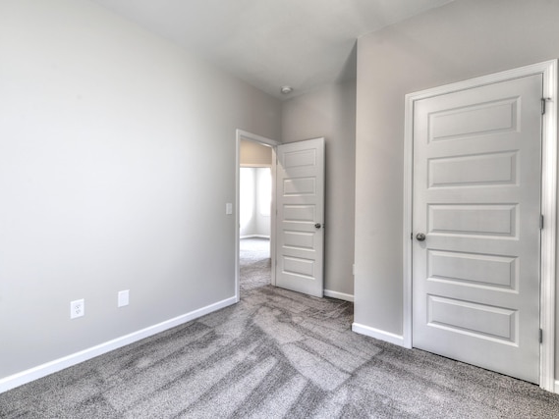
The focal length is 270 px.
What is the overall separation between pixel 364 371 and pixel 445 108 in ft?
6.60

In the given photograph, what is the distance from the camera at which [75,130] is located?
1.95 metres

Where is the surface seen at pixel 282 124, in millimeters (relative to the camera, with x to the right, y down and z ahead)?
(44, -1228, 3884)

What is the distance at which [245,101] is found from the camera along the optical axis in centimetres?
332

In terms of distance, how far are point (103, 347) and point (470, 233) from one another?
290cm

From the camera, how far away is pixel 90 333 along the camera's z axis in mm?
2051

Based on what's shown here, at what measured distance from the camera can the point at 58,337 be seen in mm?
1894

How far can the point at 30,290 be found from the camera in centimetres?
177

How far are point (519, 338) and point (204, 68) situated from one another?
350 cm

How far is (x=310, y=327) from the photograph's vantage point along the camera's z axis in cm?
259

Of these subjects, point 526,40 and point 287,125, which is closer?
point 526,40

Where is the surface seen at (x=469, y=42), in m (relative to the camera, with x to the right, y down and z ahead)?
(1.36, -1.20, 1.95)

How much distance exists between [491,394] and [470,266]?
0.79 m

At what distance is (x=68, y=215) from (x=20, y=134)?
0.57 meters

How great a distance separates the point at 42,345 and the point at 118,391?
25.6 inches

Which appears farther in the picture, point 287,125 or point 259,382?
point 287,125

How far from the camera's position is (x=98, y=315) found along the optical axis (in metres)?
2.09

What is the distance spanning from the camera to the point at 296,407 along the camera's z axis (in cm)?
153

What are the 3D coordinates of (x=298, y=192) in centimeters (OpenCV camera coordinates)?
(25, -23, 365)

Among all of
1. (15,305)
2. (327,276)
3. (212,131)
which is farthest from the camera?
(327,276)

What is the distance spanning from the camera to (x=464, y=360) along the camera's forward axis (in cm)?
198

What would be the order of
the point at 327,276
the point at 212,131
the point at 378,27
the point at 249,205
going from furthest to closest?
1. the point at 249,205
2. the point at 327,276
3. the point at 212,131
4. the point at 378,27

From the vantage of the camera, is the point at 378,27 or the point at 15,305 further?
the point at 378,27
